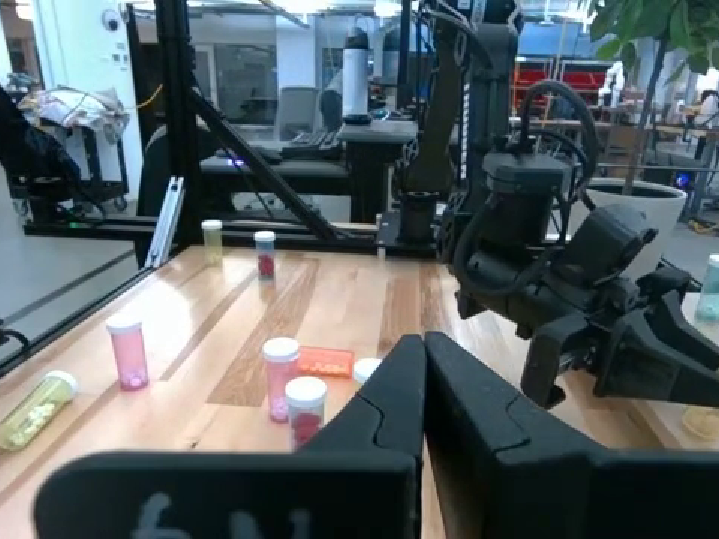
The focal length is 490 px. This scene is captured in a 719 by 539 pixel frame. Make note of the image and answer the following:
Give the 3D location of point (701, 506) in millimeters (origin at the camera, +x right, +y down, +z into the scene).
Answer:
(25, 18, 35)

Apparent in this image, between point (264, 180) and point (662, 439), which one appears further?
point (264, 180)

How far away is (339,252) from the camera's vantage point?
32.07 inches

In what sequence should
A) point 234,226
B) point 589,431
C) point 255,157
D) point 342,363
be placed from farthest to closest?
1. point 234,226
2. point 255,157
3. point 342,363
4. point 589,431

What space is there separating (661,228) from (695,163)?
157.74 inches

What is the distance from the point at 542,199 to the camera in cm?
36.1

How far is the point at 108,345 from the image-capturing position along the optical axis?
1.670 feet

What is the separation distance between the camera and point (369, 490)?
1.39 inches

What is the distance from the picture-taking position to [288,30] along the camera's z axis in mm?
3675

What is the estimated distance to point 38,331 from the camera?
582 millimetres

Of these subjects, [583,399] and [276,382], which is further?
[583,399]

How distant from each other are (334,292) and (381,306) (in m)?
0.074

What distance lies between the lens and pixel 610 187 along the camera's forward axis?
67.8 cm

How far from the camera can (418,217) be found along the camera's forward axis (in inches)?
30.01

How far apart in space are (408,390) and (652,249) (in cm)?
63.8

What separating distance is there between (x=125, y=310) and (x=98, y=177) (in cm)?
34.4

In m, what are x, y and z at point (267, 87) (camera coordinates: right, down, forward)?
(-0.720, -1.429, 3.839)

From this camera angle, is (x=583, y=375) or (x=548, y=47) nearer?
(x=583, y=375)

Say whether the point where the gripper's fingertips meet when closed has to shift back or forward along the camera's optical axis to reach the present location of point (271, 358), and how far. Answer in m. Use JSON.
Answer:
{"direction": "forward", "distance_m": 0.261}

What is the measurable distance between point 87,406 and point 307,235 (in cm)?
48.3

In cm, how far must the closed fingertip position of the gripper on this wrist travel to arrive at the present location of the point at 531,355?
21.5

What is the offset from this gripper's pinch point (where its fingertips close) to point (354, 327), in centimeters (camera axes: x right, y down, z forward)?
(-2.0, 4.7, 45.0)

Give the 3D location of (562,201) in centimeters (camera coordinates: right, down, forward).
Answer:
(15.2, -5.1, 35.9)

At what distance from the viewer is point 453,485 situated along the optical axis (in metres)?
0.078

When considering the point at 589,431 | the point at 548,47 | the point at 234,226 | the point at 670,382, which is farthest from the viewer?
the point at 548,47

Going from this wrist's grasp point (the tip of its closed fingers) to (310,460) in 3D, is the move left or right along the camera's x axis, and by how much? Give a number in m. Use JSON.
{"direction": "left", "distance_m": 0.018}

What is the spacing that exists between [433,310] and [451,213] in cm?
20.2
